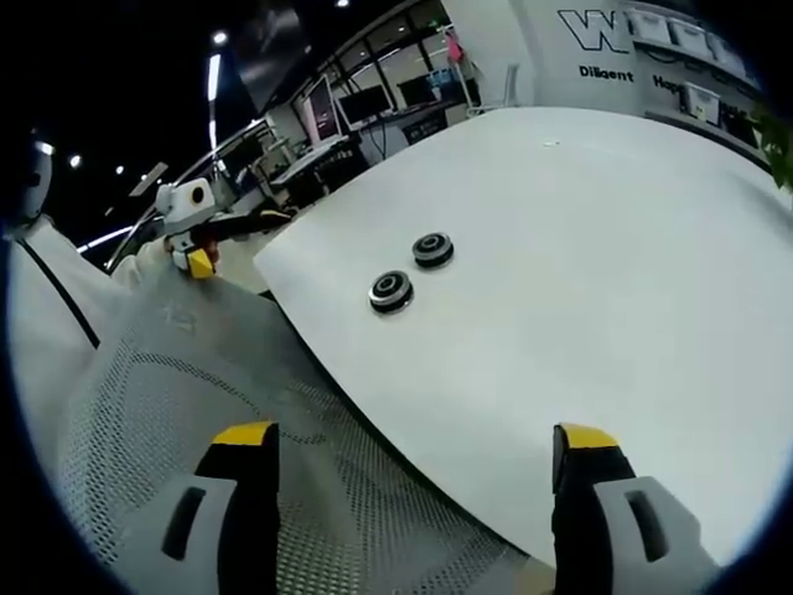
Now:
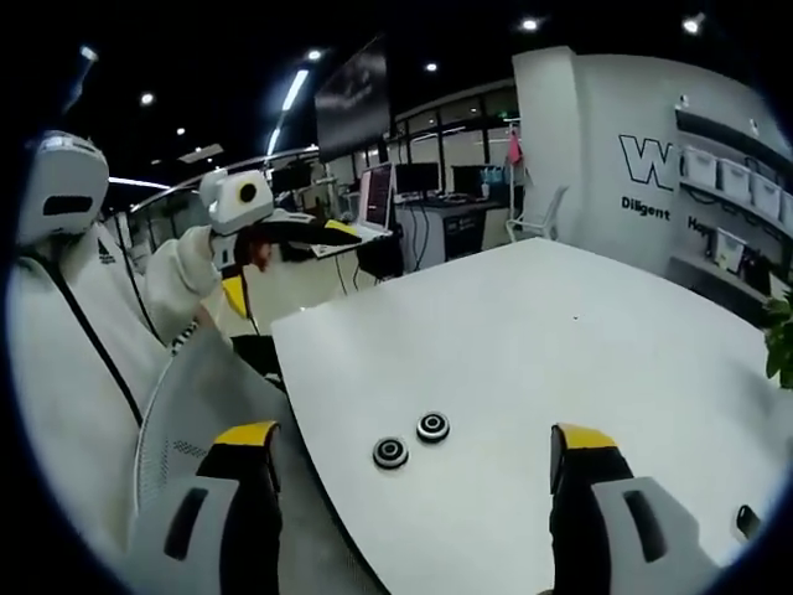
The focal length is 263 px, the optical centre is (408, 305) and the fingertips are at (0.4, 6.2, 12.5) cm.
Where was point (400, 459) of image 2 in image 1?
[400, 293]
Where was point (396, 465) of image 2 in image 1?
[396, 303]
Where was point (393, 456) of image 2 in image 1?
[391, 290]
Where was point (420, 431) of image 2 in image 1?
[418, 256]
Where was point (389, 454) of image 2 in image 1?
[386, 289]
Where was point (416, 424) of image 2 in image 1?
[413, 251]
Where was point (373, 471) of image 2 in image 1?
[371, 318]
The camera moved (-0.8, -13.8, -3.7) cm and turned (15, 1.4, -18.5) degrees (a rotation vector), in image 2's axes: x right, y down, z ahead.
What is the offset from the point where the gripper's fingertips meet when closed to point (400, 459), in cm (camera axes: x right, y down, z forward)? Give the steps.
In image 1: (400, 293)
Lens distortion: too large to triangulate
Depth by eye ≈ 27.5 cm
Right of the camera ≈ -0.9 cm
Down from the camera ≈ 18.3 cm
Offset = (right, down, depth) - fingertips = (-0.9, 18.3, 27.5) - (0.4, 6.2, 12.5) = (-1.3, 12.1, 15.0) cm
Between the fingers? no
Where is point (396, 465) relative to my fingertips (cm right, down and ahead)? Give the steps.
In image 1: (396, 303)
Lens distortion: too large to triangulate
Depth by eye ≈ 27.4 cm
Right of the camera ≈ -1.4 cm
Down from the camera ≈ 19.3 cm
Offset = (right, down, depth) - fingertips = (-1.4, 19.3, 27.4) - (0.4, 6.2, 12.5) = (-1.8, 13.1, 14.9) cm
Between the fingers? no
